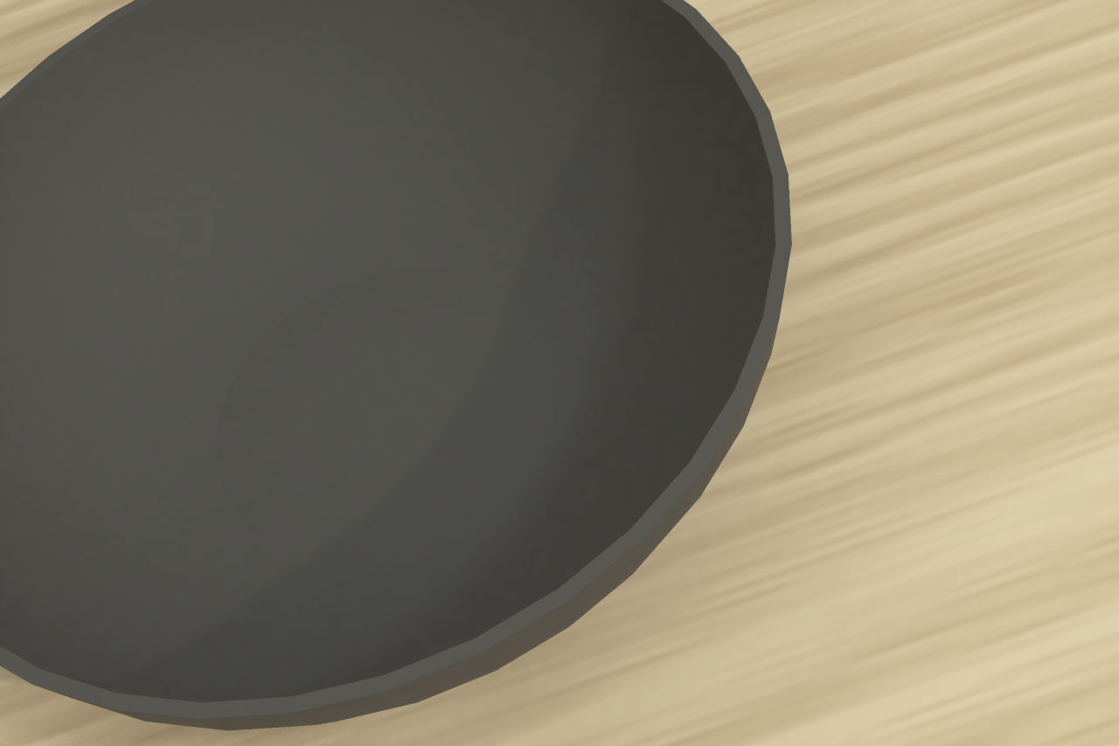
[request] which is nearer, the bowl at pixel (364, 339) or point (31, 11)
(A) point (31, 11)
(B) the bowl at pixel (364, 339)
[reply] (B) the bowl at pixel (364, 339)
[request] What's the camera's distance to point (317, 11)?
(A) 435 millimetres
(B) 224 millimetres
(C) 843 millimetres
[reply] (A) 435 millimetres
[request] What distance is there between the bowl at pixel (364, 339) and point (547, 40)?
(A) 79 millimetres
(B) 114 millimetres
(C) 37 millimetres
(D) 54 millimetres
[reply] (A) 79 millimetres
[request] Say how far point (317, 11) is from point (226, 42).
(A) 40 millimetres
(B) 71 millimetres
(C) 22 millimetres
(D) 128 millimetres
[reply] (C) 22 millimetres
